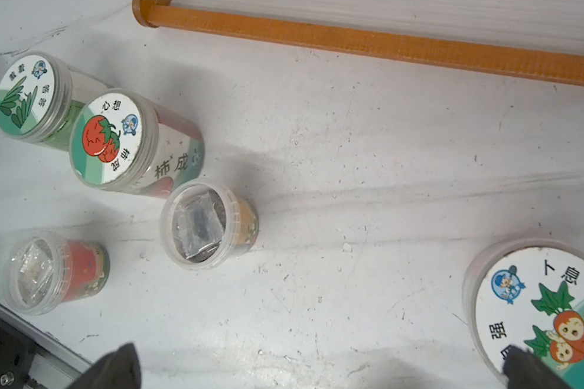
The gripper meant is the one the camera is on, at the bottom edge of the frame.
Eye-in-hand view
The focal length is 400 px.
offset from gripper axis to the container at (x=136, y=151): left by 15.2 cm and down by 6.0 cm
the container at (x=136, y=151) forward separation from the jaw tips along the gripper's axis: 22.7 cm
